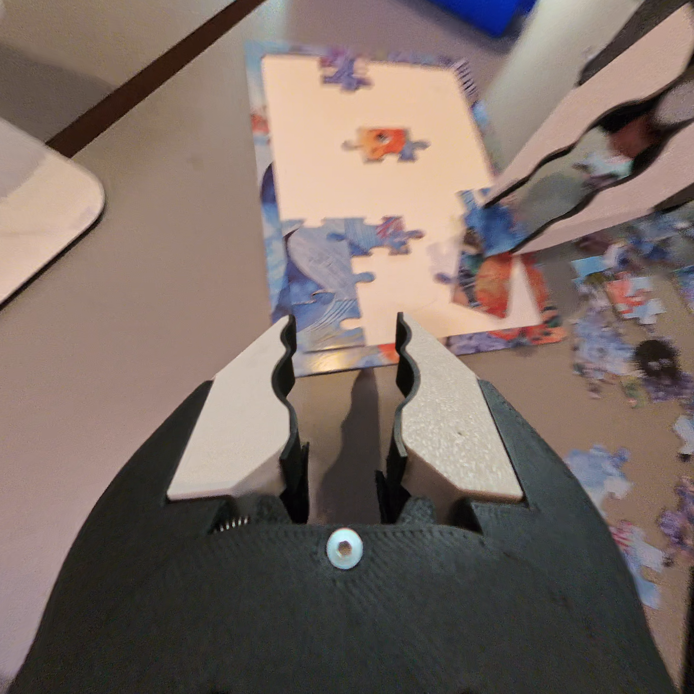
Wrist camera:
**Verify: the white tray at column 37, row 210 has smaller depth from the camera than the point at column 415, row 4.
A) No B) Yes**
B

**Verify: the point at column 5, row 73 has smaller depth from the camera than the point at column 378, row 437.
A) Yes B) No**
B

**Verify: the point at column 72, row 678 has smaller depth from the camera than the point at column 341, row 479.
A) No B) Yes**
B

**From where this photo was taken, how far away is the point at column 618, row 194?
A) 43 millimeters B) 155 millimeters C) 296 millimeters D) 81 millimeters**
B

